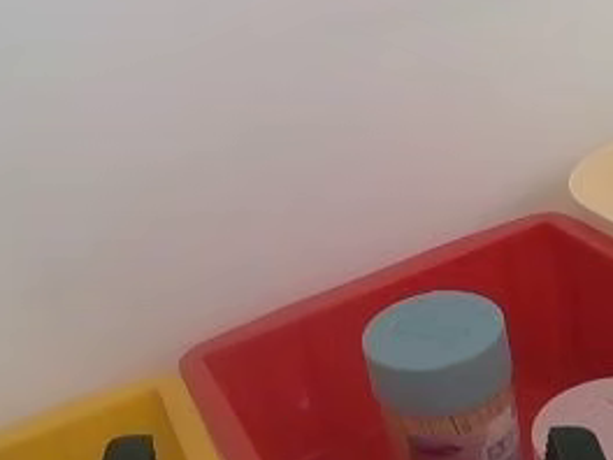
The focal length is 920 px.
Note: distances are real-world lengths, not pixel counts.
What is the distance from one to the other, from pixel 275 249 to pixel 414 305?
0.10m

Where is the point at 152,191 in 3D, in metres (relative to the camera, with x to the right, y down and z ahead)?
(-0.064, -0.015, 0.389)

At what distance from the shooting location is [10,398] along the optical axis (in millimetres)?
382

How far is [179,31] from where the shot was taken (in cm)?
37.8

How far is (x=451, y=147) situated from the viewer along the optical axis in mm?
444

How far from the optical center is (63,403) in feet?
1.29

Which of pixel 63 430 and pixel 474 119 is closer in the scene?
pixel 63 430

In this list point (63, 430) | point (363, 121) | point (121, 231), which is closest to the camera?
point (63, 430)

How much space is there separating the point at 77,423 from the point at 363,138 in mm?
178

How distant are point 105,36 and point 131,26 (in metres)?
0.01

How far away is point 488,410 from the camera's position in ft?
1.02

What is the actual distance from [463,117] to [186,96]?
5.36 inches

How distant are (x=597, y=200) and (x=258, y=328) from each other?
0.620 feet

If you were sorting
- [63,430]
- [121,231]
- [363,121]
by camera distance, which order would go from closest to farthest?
[63,430] → [121,231] → [363,121]

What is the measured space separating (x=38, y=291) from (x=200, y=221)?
74mm

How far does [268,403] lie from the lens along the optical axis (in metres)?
0.37

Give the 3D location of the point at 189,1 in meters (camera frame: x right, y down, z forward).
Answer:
(-0.046, -0.089, 0.377)

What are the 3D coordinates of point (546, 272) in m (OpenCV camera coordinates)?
(0.111, 0.020, 0.420)

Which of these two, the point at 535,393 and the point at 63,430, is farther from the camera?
the point at 535,393

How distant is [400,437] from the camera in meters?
0.32

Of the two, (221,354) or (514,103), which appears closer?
(221,354)

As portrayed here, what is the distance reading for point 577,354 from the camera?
0.42 meters

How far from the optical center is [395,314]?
338 millimetres
